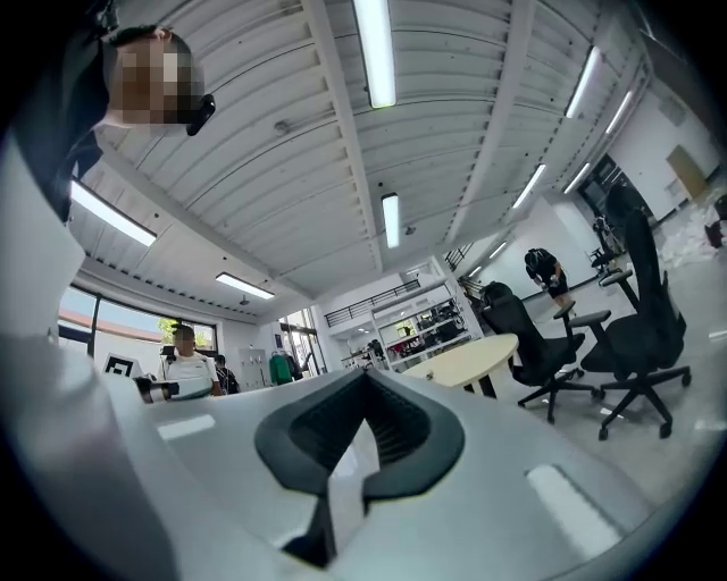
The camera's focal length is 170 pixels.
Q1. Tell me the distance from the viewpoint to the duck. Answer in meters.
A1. Not in view

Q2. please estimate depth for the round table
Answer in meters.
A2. About 0.91 m

